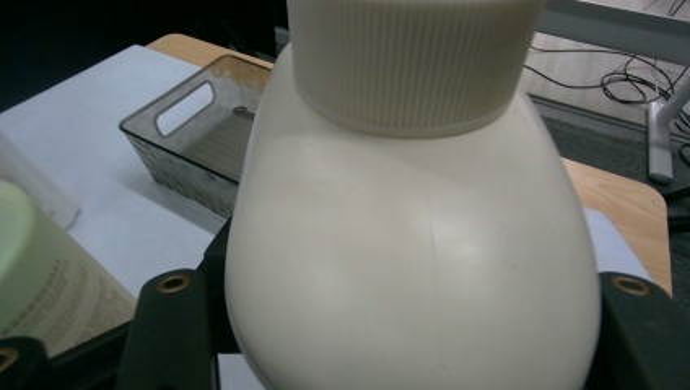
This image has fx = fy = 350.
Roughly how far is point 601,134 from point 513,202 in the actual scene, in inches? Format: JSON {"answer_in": 68.3}
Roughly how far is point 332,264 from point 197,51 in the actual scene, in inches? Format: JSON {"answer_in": 25.6}
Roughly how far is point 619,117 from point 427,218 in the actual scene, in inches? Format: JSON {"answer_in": 72.9}
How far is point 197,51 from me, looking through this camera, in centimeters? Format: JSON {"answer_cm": 60.4}
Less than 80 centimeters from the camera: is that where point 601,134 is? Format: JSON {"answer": false}
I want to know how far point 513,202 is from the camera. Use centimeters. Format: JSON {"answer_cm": 6.8}
